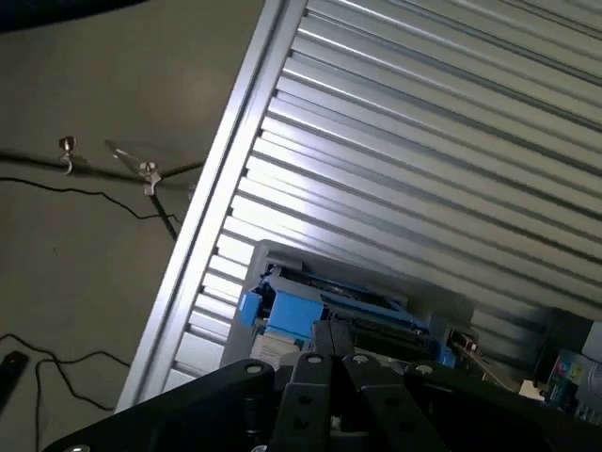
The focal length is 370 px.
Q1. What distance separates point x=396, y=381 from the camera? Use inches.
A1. about 3.7 in

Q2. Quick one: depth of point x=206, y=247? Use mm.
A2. about 356 mm

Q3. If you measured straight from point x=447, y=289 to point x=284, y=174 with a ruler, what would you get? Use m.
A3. about 0.191 m

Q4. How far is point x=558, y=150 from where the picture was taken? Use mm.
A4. about 351 mm

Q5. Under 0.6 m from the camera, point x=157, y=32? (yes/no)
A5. no

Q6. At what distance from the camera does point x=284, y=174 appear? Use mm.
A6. about 354 mm

